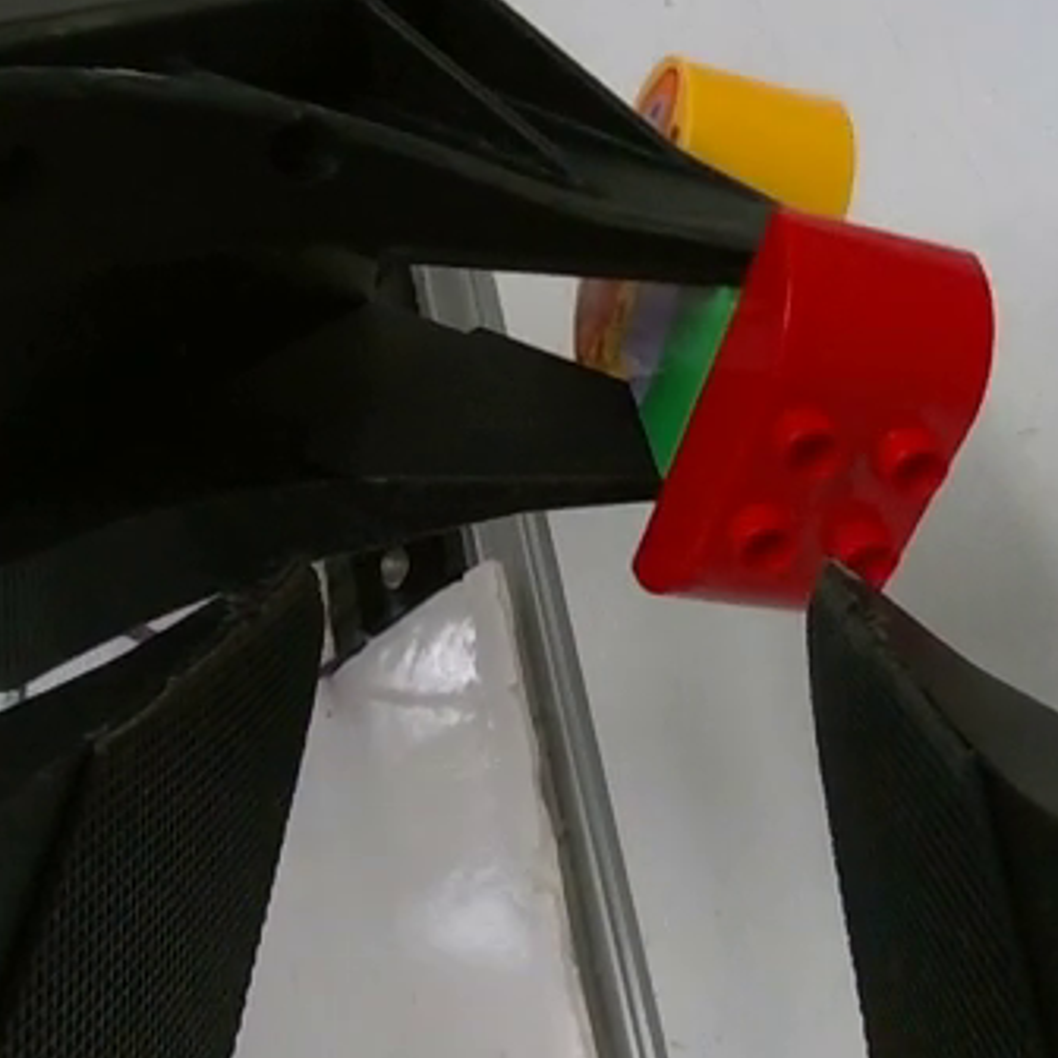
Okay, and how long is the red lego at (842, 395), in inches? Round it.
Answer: 2
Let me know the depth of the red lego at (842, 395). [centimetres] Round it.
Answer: 16
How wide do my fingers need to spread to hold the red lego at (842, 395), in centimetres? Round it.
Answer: 4
